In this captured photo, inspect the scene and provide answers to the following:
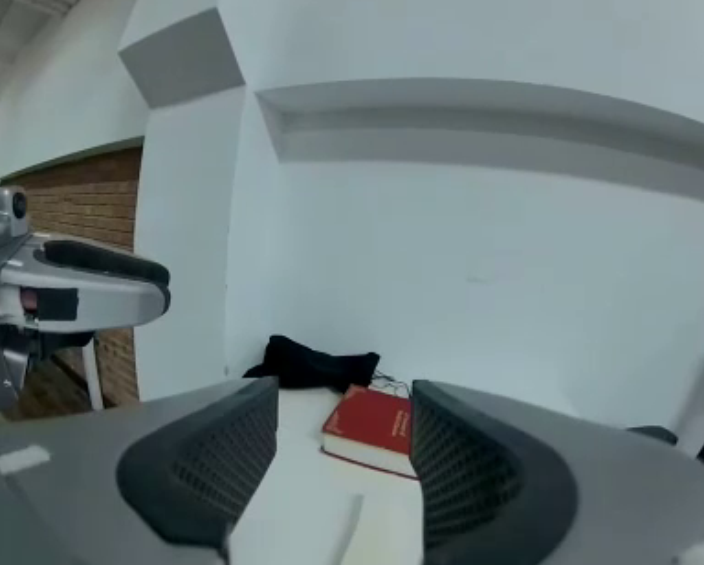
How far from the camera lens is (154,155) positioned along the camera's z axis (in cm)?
63.1

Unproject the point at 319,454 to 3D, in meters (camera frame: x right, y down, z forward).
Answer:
(-0.051, 0.283, 0.424)

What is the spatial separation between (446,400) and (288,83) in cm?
68.1

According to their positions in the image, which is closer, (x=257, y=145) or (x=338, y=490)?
(x=338, y=490)

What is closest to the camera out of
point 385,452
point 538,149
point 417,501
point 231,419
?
point 231,419

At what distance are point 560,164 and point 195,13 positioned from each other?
91.2 cm

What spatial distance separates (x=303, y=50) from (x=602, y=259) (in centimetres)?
87.9

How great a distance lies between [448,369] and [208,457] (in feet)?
2.31

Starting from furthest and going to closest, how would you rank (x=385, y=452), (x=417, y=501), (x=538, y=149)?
(x=538, y=149) → (x=385, y=452) → (x=417, y=501)

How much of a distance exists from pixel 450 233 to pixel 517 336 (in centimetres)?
30.8

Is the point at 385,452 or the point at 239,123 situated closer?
the point at 385,452

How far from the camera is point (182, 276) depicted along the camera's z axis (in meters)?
0.65

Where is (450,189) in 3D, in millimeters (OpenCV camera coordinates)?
(237, -219, 621)

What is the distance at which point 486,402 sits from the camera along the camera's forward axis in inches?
3.55

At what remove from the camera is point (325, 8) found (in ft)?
1.56

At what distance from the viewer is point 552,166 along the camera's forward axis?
0.54 m

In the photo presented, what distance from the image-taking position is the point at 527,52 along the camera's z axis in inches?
15.38

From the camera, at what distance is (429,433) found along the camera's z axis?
10.2 cm

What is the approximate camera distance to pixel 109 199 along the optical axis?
97.2cm

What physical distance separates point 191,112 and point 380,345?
2.611ft

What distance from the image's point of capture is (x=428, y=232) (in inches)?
25.64

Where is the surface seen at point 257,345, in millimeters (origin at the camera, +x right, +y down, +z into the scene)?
(-264, 182, 757)

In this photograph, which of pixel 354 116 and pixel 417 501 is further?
pixel 354 116
